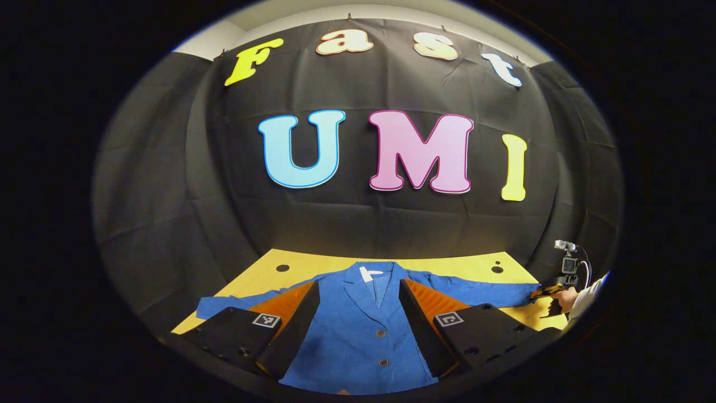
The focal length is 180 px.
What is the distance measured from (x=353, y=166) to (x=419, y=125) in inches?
11.06

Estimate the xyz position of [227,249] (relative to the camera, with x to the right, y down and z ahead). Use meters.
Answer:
(-0.716, 0.270, 0.763)

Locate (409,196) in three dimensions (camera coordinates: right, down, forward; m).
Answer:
(0.176, -0.041, 0.607)

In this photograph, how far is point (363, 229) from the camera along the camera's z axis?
2.247ft

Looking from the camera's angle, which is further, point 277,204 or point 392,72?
point 277,204

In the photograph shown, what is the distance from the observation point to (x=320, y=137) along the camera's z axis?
0.57m

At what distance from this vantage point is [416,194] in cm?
60.1

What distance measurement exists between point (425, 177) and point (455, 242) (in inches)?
12.83

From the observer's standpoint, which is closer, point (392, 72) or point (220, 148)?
point (392, 72)

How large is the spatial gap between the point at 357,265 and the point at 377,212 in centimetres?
25.3

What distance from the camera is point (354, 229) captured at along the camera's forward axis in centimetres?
69.1

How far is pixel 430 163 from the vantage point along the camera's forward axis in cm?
54.8

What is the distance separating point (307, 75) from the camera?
48.8 centimetres

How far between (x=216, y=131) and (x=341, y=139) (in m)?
0.66

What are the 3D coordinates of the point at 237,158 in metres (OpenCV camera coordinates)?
(-0.547, -0.245, 0.646)

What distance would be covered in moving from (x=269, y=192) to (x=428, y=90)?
76.2 cm

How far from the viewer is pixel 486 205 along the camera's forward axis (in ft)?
1.83

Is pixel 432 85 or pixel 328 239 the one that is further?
pixel 328 239

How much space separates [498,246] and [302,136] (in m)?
0.98

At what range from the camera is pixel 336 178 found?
0.63 metres

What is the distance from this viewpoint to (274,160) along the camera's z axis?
2.040 feet
